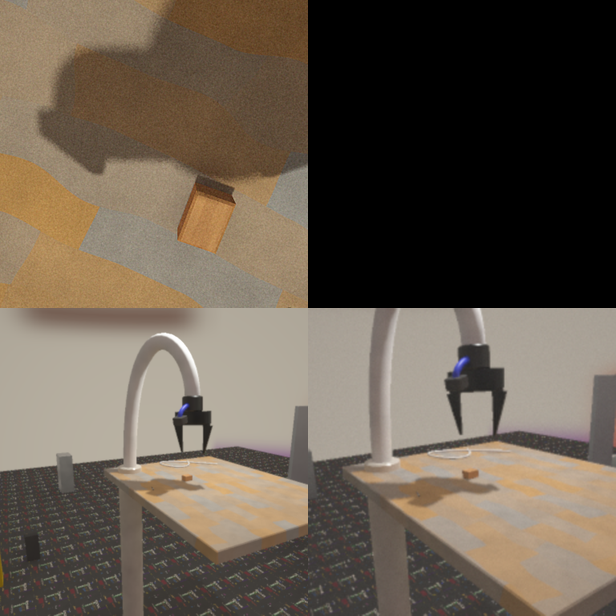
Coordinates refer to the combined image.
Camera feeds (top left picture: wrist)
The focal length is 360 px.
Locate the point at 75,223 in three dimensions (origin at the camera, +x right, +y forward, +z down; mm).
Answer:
(-46, 214, 41)

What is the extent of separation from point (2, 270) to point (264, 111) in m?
0.181

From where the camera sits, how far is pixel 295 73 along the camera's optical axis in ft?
0.623

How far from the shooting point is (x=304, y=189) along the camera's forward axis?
0.662 feet

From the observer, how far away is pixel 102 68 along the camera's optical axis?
196 millimetres

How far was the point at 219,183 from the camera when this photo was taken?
204 millimetres

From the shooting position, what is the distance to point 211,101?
7.70 inches

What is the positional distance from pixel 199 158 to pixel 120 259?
77 mm

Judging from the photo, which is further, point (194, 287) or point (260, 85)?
point (194, 287)

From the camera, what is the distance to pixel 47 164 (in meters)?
0.208

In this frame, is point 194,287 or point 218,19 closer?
point 218,19

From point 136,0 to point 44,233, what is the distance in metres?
0.141

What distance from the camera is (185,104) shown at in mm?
197

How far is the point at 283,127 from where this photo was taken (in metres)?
0.196

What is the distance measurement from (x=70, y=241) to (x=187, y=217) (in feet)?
0.245

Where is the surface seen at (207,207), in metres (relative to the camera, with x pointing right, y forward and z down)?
(0.028, 0.188, 0.028)

